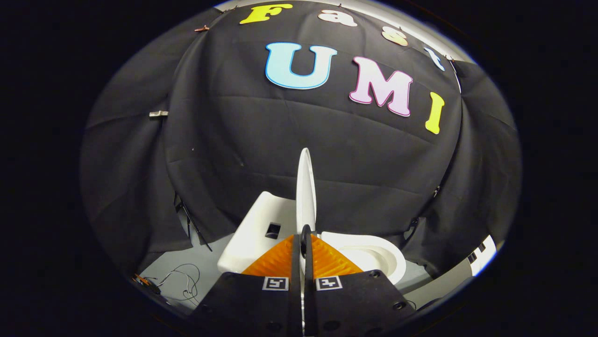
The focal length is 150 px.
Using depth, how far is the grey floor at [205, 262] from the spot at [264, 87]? About 114.0 cm.
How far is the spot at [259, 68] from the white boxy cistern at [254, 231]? About 76.3 cm.
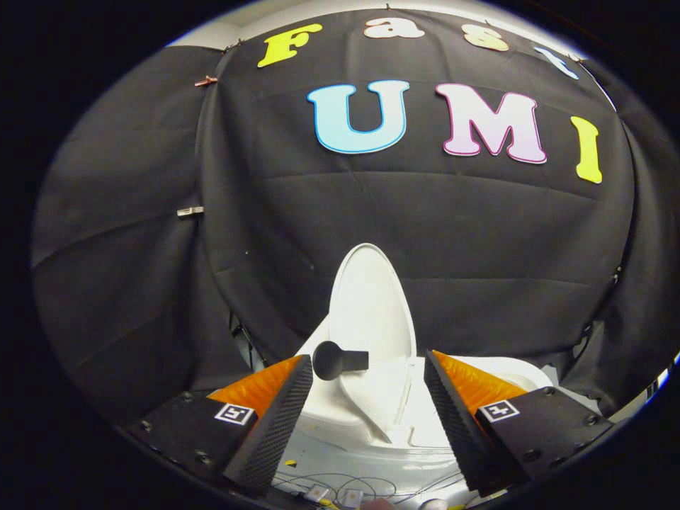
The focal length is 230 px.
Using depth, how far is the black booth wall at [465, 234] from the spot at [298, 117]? About 74.1 cm.
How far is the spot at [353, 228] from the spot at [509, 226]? About 53.2 cm.
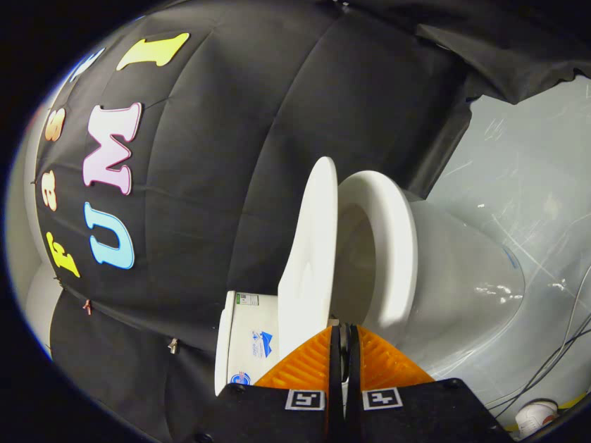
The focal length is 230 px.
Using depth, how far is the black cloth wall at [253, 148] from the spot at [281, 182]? About 15.1 cm.
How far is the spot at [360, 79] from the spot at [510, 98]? About 51.9 cm.
